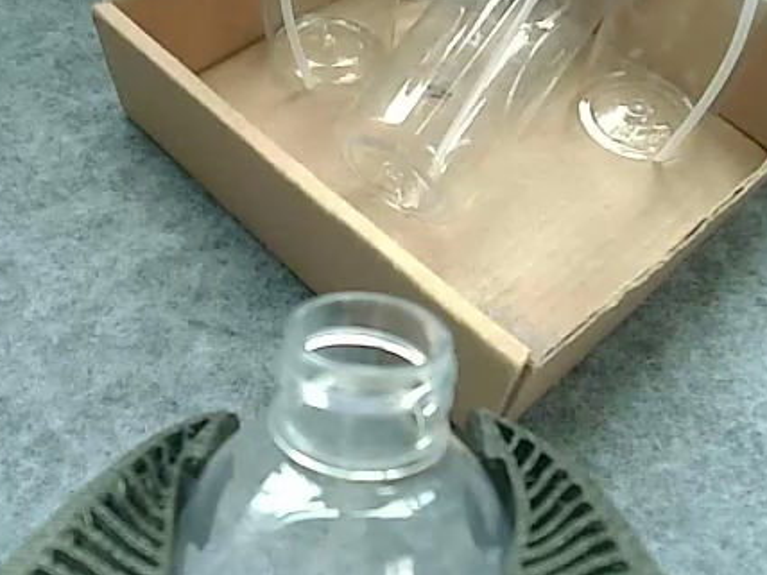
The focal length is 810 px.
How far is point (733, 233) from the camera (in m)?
0.24
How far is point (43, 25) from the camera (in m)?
0.28
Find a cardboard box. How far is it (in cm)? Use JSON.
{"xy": [529, 278], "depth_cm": 22.3}
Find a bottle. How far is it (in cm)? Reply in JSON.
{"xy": [343, 529], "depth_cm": 9.7}
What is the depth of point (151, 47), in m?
0.21
